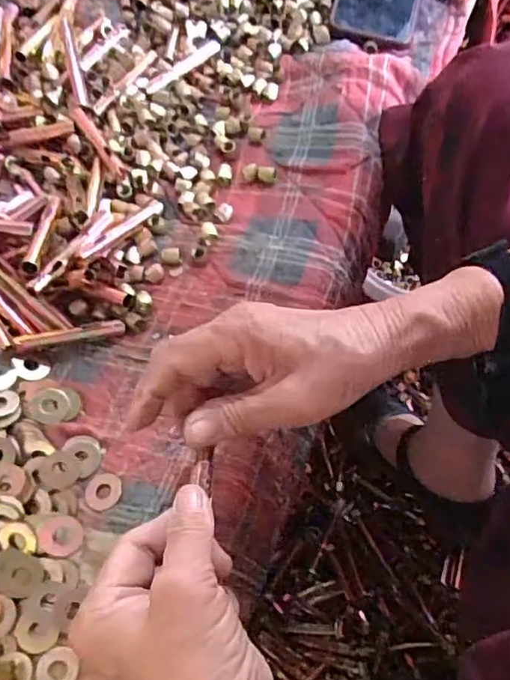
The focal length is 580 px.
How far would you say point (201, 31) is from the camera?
57.8 centimetres

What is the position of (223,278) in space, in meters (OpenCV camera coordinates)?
(-0.018, -0.041, 0.447)

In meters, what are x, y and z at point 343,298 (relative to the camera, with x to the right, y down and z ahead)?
(0.072, -0.028, 0.448)

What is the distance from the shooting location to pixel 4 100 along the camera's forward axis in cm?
55.6

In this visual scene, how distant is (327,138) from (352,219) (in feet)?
0.26

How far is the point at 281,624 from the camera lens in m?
0.61

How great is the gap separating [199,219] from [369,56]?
7.79 inches

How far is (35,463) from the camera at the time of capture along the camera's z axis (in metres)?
0.40

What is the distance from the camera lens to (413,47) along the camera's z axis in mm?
532

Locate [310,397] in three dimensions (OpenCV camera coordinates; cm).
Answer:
(3.1, 3.2, 29.3)

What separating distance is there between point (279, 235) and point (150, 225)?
102mm

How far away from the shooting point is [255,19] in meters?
0.57

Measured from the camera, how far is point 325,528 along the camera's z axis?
0.69 metres

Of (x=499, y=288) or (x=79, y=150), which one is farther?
(x=79, y=150)

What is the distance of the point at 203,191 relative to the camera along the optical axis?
491 millimetres

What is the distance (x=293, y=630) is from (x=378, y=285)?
1.379 feet

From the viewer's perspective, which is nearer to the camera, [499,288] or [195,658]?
[195,658]

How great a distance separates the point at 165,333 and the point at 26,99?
0.27 metres

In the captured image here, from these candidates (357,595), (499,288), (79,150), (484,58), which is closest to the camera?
(499,288)

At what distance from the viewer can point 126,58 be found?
56.3 centimetres

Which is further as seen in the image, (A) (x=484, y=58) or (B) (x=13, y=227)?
(B) (x=13, y=227)

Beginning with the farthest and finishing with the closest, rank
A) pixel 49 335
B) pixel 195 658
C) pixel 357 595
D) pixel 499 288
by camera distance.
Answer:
pixel 357 595 > pixel 49 335 > pixel 499 288 > pixel 195 658

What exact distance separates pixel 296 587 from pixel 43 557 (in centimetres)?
37.1
